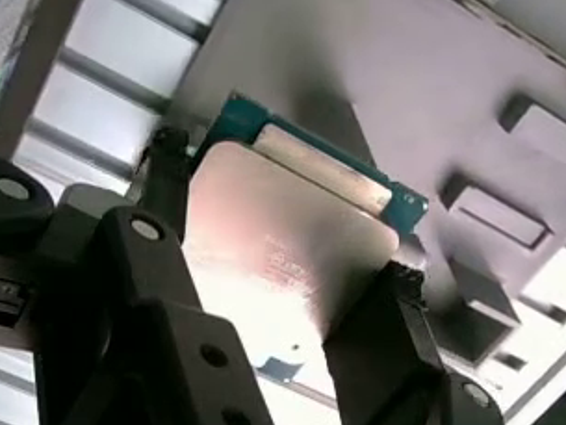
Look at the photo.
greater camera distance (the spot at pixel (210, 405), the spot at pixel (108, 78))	the spot at pixel (108, 78)
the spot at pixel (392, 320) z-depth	140mm
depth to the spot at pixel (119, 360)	89mm
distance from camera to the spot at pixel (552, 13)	352mm
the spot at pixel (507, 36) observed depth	355mm
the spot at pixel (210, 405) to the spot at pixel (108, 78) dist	302mm
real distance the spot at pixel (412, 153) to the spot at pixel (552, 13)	86mm
